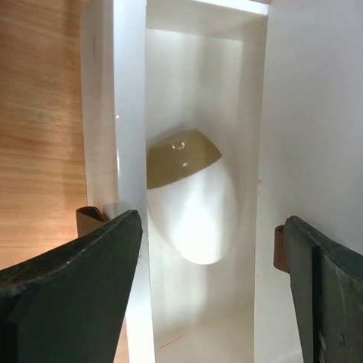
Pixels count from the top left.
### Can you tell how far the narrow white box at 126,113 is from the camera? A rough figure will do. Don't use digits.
five inches

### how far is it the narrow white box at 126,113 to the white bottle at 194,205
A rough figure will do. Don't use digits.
five inches

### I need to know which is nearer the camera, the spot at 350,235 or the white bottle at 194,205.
the spot at 350,235

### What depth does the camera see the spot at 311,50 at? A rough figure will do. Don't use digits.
five inches

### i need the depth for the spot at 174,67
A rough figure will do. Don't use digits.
nine inches

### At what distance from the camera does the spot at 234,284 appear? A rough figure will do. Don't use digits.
eleven inches

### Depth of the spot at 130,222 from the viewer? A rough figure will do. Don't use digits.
five inches

